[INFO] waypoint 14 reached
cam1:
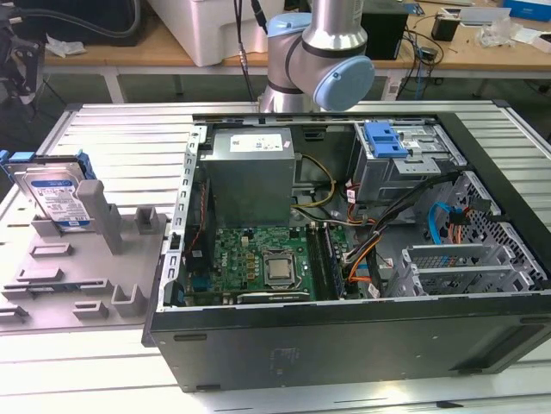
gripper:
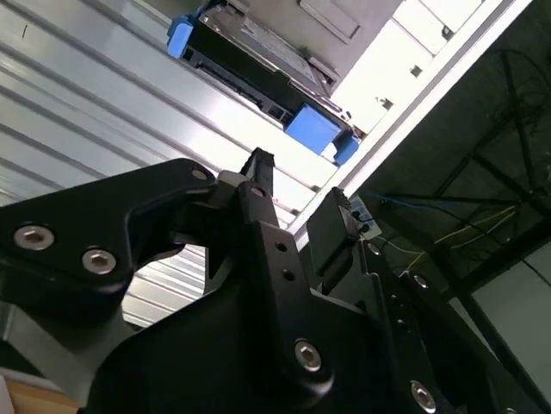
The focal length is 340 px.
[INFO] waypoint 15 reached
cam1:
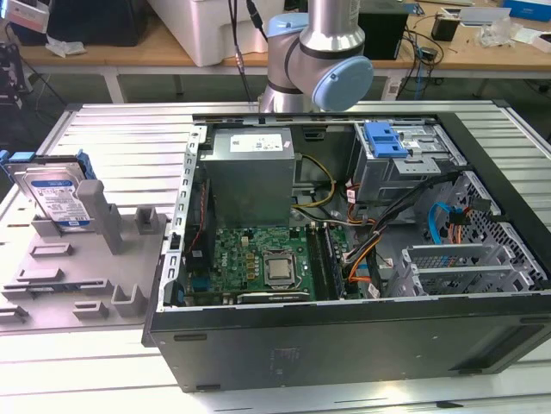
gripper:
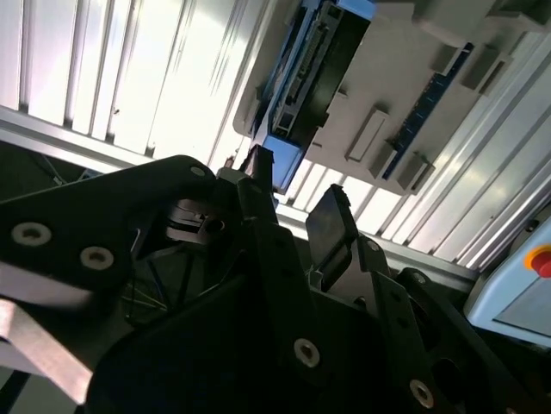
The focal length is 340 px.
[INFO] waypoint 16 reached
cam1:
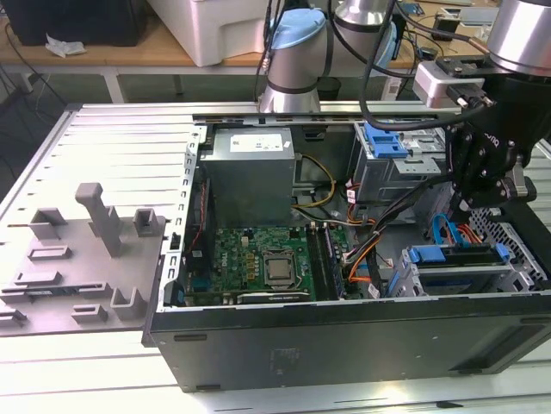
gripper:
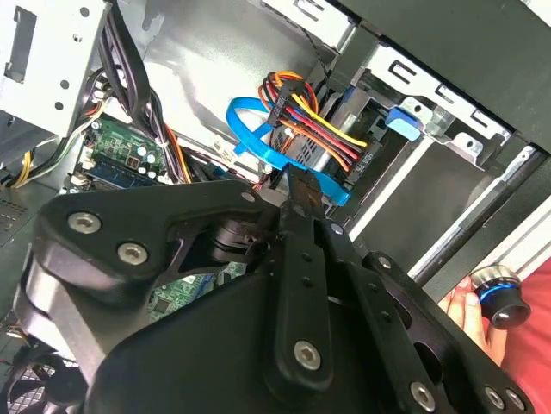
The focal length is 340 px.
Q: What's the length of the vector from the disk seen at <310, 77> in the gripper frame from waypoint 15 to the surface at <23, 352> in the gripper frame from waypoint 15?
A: 153 mm
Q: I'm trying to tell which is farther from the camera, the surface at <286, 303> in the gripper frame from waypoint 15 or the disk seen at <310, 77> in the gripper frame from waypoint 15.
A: the disk seen at <310, 77> in the gripper frame from waypoint 15
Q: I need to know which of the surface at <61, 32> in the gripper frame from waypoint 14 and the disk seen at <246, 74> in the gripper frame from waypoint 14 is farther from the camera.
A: the surface at <61, 32> in the gripper frame from waypoint 14
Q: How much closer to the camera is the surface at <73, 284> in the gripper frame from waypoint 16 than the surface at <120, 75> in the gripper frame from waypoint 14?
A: 253 mm
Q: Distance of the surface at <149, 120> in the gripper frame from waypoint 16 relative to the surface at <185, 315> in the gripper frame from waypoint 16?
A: 202 mm
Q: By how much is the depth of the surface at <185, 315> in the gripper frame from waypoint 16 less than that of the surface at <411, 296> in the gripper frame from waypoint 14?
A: 42 mm
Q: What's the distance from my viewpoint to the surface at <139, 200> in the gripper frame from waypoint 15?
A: 87 mm
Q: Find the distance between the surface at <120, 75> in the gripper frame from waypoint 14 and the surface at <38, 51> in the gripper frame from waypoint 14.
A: 72 mm
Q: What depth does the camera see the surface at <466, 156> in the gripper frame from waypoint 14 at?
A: 1300 mm
